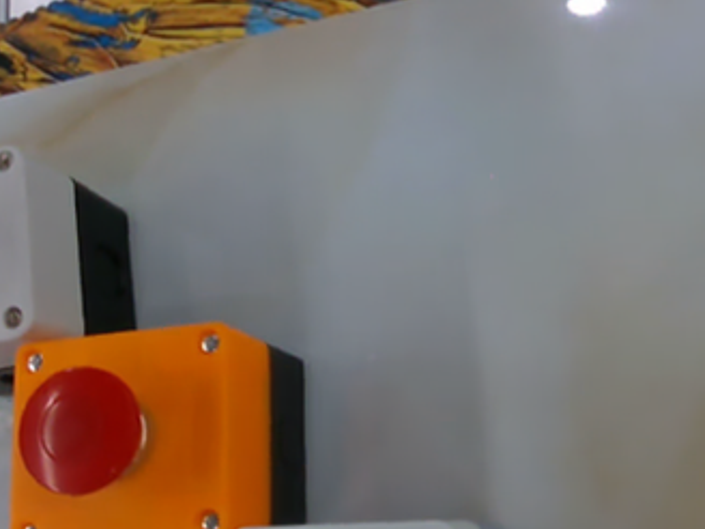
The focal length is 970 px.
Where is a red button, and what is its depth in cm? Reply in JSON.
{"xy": [82, 420], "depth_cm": 30.1}
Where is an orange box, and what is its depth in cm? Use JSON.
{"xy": [160, 413], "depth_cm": 31.7}
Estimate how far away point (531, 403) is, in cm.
35.7
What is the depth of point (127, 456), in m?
0.297
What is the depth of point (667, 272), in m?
0.353
